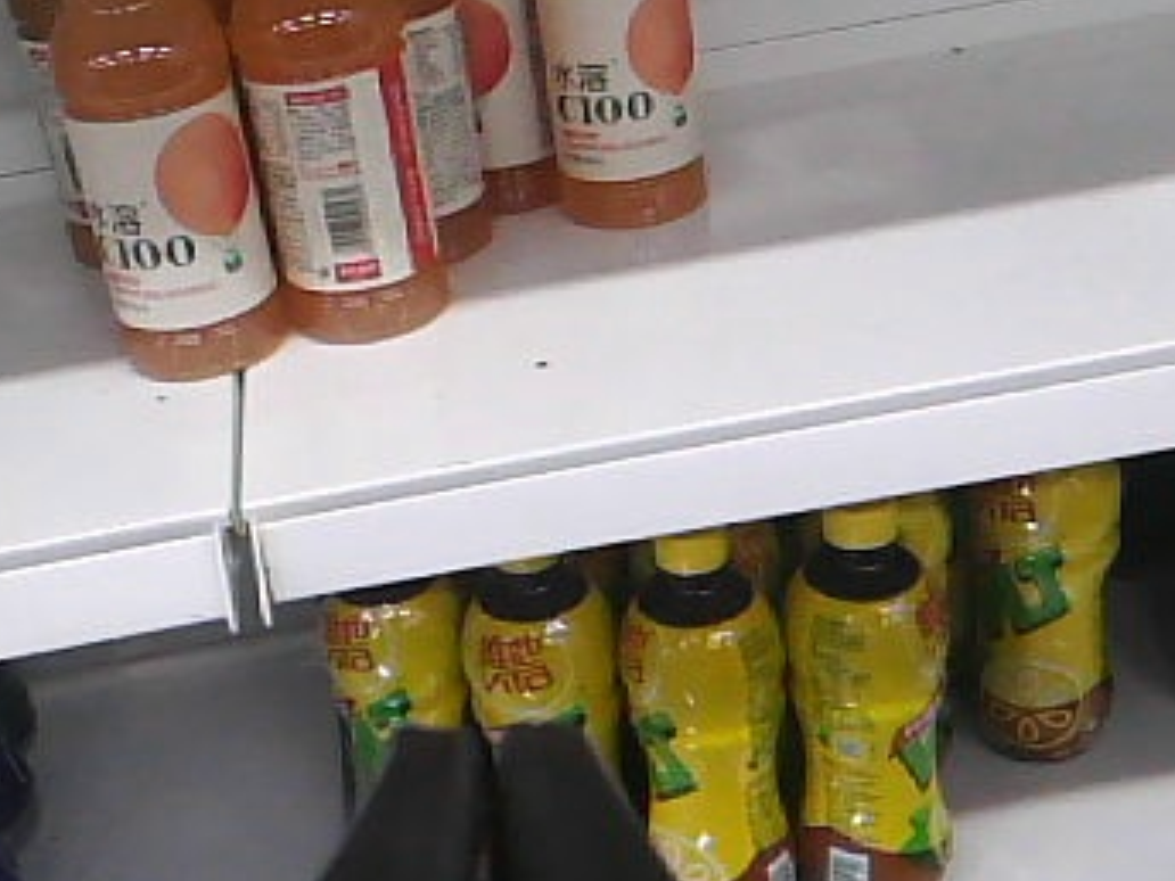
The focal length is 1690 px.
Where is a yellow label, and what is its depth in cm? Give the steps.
Pixel: (397, 650)
Endpoints: (337, 698), (462, 677)
Size in pixels = √((462 − 337)² + (698 − 677)²) = 127 px
Physical size ≈ 5.6 cm
Depth = focal length × physical size ÷ size in pixels = 1690 × 5.6 ÷ 127 = 74.5 cm
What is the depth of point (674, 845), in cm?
72.6
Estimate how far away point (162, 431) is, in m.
0.610
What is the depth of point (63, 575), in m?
0.546
